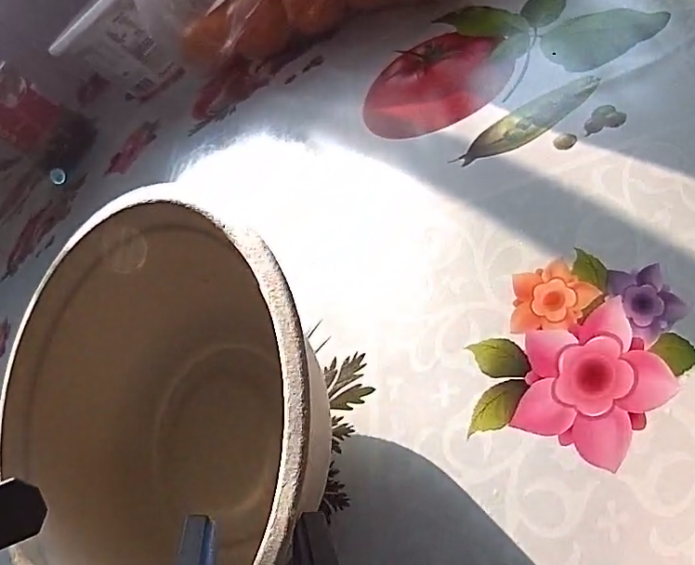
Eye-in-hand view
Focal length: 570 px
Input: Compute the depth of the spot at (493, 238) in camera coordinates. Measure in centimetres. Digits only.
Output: 16.3
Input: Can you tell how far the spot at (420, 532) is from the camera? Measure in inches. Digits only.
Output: 5.0
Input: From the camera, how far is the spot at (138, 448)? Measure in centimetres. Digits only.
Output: 17.5
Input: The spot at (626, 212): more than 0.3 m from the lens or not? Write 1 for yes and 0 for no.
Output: 0
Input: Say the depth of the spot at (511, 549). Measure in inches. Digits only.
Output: 4.4
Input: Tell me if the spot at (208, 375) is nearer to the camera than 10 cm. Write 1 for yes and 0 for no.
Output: 0
